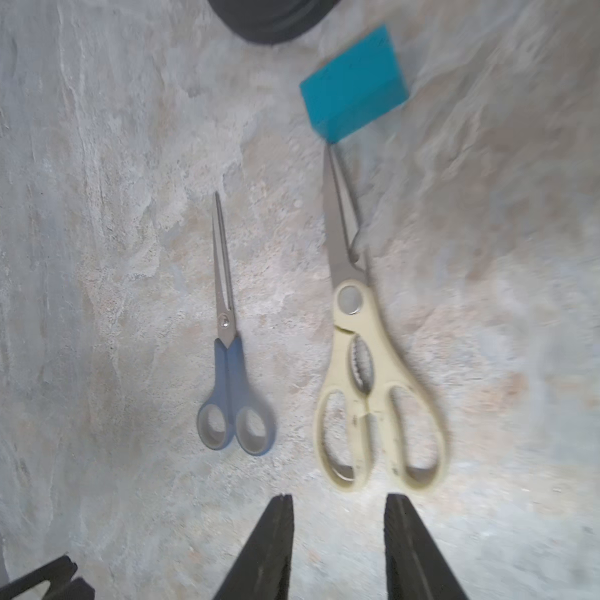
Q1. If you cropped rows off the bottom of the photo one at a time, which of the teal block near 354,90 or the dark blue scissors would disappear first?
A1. The dark blue scissors

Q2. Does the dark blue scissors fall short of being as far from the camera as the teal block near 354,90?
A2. No

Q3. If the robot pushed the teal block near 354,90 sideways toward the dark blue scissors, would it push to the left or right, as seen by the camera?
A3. Left

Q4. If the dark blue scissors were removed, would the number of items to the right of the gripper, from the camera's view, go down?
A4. No

